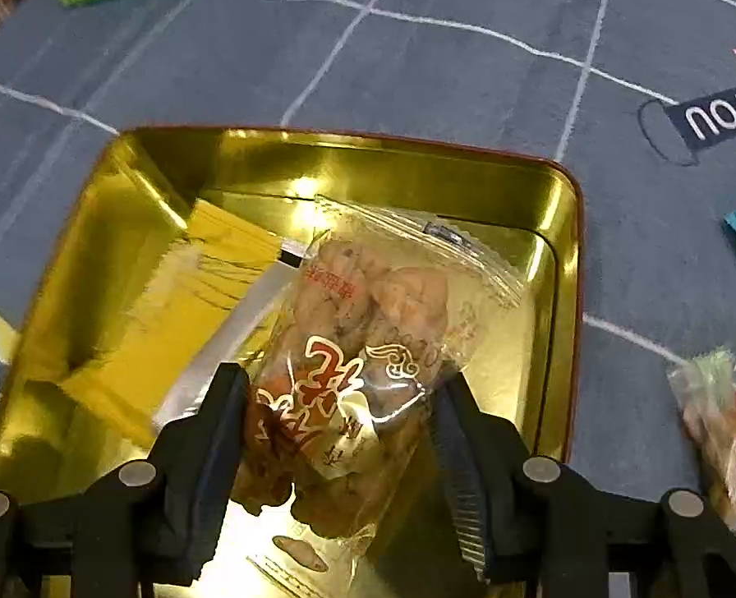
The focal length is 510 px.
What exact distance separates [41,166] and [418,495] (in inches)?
10.34

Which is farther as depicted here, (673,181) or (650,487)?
(673,181)

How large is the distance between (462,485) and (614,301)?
0.118 meters

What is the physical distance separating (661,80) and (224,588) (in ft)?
0.963

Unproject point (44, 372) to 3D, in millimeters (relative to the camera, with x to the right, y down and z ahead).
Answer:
(-119, 30, 159)

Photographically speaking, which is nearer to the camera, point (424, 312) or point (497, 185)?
point (424, 312)

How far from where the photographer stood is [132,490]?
0.239 ft

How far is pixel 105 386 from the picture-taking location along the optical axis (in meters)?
0.166

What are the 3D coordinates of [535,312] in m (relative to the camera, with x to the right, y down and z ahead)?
(0.061, 0.006, 0.176)

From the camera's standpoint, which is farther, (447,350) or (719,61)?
(719,61)

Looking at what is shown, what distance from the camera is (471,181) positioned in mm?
162

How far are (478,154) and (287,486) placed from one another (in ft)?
0.361

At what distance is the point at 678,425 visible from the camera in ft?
0.509

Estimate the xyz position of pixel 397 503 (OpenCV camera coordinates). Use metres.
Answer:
(0.010, 0.069, 0.161)

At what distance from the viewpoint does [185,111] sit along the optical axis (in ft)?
0.779

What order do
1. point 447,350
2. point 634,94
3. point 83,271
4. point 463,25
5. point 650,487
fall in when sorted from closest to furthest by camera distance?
point 447,350
point 650,487
point 83,271
point 634,94
point 463,25

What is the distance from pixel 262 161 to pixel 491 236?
9.0 cm

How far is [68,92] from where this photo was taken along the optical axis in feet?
0.865

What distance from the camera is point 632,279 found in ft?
0.578

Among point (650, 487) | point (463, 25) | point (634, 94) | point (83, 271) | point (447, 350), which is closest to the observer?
point (447, 350)

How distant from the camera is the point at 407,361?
0.101m

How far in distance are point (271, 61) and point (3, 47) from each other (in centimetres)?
28.9

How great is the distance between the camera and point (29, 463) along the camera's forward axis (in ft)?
0.508
